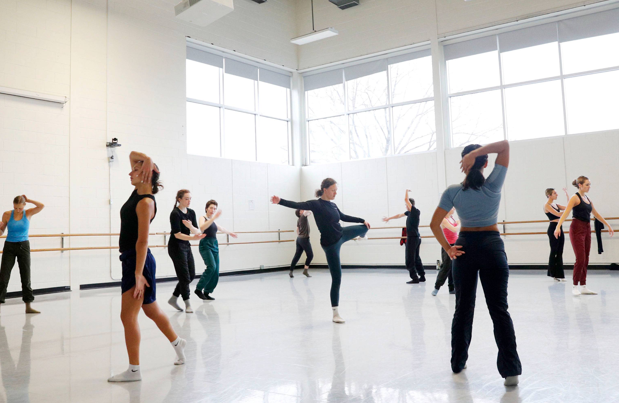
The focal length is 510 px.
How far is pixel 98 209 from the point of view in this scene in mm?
9616

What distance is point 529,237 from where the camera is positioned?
10.9 m

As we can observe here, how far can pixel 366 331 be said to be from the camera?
4.79 metres

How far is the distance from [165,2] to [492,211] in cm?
1002

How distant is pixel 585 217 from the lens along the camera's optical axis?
642cm

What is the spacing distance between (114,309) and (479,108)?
8.95m

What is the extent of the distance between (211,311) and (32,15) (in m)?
6.40

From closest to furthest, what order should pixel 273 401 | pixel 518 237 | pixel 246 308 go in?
pixel 273 401 → pixel 246 308 → pixel 518 237

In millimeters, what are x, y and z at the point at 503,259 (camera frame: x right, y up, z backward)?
(1179, -355, -3059)

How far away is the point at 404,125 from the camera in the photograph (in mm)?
12844

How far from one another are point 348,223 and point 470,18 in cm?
597

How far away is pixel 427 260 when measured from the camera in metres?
12.1

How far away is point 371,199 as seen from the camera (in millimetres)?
13050

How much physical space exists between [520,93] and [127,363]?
10284 millimetres

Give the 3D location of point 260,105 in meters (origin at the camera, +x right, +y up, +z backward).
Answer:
(-1.29, 2.53, -13.40)

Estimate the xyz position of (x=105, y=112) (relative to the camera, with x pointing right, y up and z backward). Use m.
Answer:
(-3.95, 1.73, -9.85)

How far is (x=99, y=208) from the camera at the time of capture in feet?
31.6

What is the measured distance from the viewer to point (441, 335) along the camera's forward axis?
443 cm

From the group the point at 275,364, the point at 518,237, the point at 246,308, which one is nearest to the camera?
the point at 275,364

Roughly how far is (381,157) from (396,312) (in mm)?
7555

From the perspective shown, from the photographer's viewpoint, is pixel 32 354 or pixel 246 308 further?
pixel 246 308

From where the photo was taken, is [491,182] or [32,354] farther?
[32,354]

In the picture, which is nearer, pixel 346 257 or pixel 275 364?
pixel 275 364
